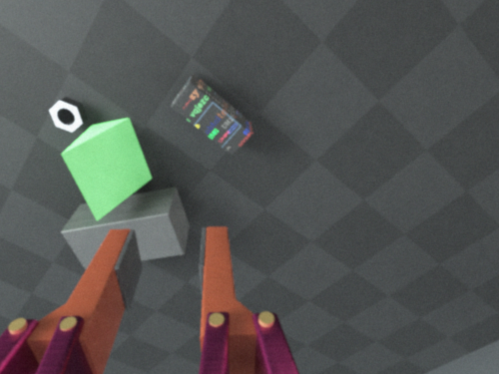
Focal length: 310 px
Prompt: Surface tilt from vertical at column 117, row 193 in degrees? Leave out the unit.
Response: 29

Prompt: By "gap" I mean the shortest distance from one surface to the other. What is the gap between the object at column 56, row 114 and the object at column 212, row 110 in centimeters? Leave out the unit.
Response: 6.6

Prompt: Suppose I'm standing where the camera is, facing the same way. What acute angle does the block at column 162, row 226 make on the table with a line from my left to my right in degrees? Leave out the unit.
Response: 10

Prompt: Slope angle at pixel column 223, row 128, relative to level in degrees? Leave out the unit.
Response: 0

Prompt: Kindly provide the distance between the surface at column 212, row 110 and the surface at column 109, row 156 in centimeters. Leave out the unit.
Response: 7.8

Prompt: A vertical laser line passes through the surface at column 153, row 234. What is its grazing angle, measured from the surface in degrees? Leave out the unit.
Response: 90

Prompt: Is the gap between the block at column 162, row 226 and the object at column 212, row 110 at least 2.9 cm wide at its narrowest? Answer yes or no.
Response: yes

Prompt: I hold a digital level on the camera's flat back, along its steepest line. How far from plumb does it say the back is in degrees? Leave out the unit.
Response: 59

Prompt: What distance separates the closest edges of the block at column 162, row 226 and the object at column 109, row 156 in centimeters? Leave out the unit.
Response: 1.1

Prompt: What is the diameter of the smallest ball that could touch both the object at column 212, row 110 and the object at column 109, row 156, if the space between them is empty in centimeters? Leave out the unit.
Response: 3.8

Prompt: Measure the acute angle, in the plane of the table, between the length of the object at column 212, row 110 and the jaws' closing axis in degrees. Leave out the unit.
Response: 41

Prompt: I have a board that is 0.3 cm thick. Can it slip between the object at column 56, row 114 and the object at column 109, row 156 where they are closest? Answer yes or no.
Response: yes

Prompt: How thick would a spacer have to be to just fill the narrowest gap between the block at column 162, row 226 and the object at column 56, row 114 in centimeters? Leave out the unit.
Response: 6.3

